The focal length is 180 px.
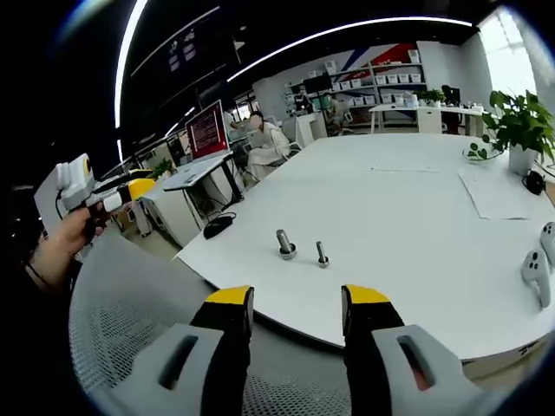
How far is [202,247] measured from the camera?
1.718 feet

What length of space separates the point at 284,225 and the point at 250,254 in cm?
12.1

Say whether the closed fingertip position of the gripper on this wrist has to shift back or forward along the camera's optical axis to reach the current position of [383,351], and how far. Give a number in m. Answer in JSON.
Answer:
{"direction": "back", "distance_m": 0.084}

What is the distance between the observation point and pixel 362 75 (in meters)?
3.96

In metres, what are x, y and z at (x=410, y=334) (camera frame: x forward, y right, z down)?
(0.049, 0.049, 0.051)

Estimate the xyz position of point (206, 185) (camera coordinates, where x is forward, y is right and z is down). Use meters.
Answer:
(2.677, -1.315, -0.363)

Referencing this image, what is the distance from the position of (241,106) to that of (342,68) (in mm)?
3664

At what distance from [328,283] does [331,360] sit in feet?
0.46

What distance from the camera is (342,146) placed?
3.160 feet

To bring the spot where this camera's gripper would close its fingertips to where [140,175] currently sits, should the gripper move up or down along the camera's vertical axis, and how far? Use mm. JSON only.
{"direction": "up", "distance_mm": 115}

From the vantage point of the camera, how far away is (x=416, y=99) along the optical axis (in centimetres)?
213.0

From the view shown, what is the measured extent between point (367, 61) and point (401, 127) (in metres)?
2.24

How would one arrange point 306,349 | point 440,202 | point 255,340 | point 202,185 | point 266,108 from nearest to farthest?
1. point 306,349
2. point 255,340
3. point 440,202
4. point 202,185
5. point 266,108

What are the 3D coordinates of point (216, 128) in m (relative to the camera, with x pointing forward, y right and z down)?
(0.727, -0.333, -0.358)

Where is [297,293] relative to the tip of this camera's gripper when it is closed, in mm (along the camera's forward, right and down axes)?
(175, 2, 97)

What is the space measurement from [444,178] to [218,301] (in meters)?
0.66

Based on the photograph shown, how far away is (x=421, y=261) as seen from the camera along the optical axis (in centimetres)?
26.2

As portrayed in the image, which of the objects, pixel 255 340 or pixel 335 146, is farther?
pixel 335 146

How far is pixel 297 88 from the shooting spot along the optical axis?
469.3cm

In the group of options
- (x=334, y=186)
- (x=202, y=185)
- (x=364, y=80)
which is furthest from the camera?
(x=364, y=80)

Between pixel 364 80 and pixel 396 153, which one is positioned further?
pixel 364 80

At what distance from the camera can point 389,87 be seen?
11.989 feet

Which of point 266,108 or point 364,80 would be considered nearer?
point 364,80

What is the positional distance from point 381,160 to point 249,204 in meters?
0.56

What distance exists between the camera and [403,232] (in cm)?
33.5

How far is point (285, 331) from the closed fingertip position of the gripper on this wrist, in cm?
18.9

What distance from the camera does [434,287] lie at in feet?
0.69
